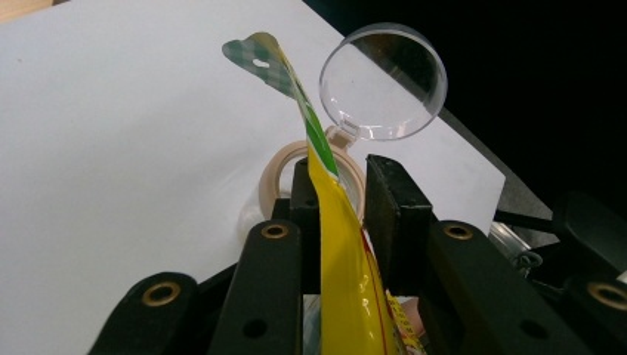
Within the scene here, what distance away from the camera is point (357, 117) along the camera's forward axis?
0.759ft

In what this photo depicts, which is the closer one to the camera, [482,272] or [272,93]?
[482,272]

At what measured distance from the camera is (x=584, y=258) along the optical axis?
0.359 meters

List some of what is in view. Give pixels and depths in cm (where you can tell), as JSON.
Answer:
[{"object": "clear smooth plastic lid", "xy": [383, 82]}, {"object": "glossy yellow foil packet", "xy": [348, 259], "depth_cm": 7.8}]

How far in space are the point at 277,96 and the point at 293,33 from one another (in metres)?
0.112

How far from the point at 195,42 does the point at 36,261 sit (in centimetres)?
24.9

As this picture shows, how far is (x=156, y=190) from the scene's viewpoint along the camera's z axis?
0.267m

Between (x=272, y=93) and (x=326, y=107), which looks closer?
(x=326, y=107)

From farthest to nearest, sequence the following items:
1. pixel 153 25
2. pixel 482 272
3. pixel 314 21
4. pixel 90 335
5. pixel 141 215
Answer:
pixel 314 21 → pixel 153 25 → pixel 141 215 → pixel 90 335 → pixel 482 272

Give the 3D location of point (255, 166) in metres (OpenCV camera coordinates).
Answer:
(-0.057, -0.011, 0.312)

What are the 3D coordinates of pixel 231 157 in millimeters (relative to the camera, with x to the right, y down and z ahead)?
(-78, -19, 306)

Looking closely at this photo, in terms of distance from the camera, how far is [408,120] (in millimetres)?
220

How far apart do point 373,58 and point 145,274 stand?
0.223 metres

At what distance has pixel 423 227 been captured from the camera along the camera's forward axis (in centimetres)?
7.9

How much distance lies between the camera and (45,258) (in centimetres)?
21.9

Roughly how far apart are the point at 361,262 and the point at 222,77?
12.22 inches

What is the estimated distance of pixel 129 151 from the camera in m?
0.271

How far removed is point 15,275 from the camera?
210 mm
